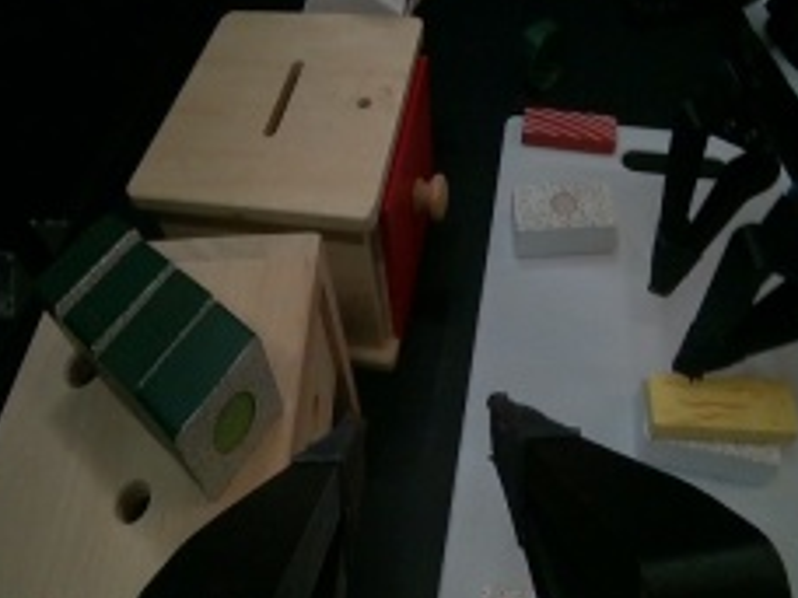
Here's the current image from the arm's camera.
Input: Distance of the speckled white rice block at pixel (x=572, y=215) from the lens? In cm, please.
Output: Maybe 37.9 centimeters.
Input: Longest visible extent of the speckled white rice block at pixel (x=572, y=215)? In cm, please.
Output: 6.7 centimeters end to end.
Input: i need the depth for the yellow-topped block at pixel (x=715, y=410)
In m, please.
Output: About 0.290 meters from the camera.
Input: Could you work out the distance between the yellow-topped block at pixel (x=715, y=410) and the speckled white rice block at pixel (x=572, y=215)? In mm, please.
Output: Somewhere around 139 millimeters.
